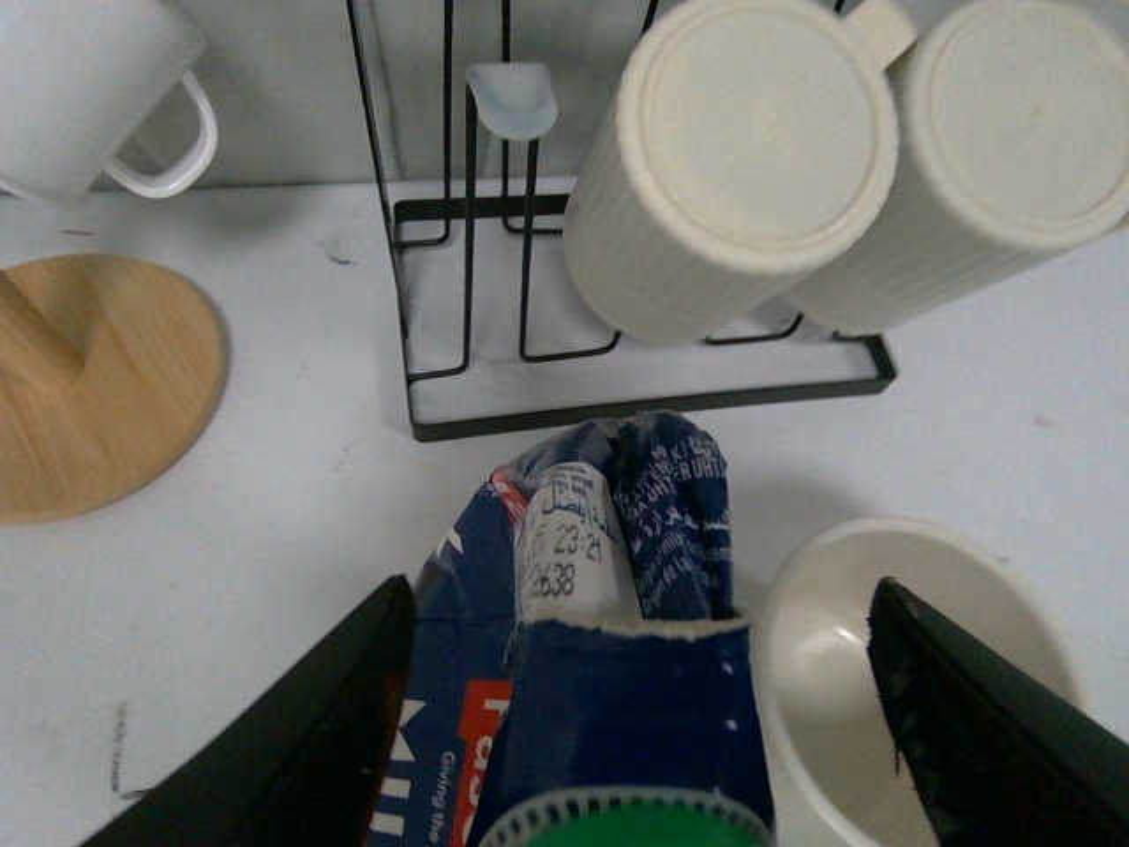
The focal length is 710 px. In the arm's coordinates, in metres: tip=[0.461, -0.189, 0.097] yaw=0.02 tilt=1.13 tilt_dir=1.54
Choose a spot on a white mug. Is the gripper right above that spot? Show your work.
White mug: pixel (743, 159)
Going straight down, the gripper lands at: (626, 582)
Offset right in the picture ≈ 0.035 m
Offset up in the picture ≈ 0.114 m
Picture right, in the arm's axes = (cos(yaw), sin(yaw)) = (cos(0.02), sin(0.02)) = (1.000, 0.020)
Picture up, in the arm's axes = (-sin(yaw), cos(yaw)) = (-0.020, 1.000)
Move = offset right × picture right + offset up × picture up = 0.035 × (1.000, 0.020) + 0.114 × (-0.020, 1.000) = (0.033, 0.115) m
Target = tip + move = (0.461, -0.189) + (0.033, 0.115) = (0.494, -0.074) m
Distance to move = √(0.033² + 0.115²) = 0.120 m
Lined up (within 0.02 m)? 0.120 ≥ 0.02, so no
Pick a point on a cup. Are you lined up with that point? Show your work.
Cup: pixel (92, 66)
Going straight down, the gripper lands at: (626, 582)
Offset right in the picture ≈ -0.136 m
Offset up in the picture ≈ 0.148 m
Picture right, in the arm's axes = (cos(yaw), sin(yaw)) = (cos(0.02), sin(0.02)) = (1.000, 0.020)
Picture up, in the arm's axes = (-sin(yaw), cos(yaw)) = (-0.020, 1.000)
Move = offset right × picture right + offset up × picture up = -0.136 × (1.000, 0.020) + 0.148 × (-0.020, 1.000) = (-0.139, 0.145) m
Target = tip + move = (0.461, -0.189) + (-0.139, 0.145) = (0.322, -0.044) m
Distance to move = √((-0.139)² + 0.145²) = 0.201 m
Lined up (within 0.02 m)? 0.201 ≥ 0.02, so no
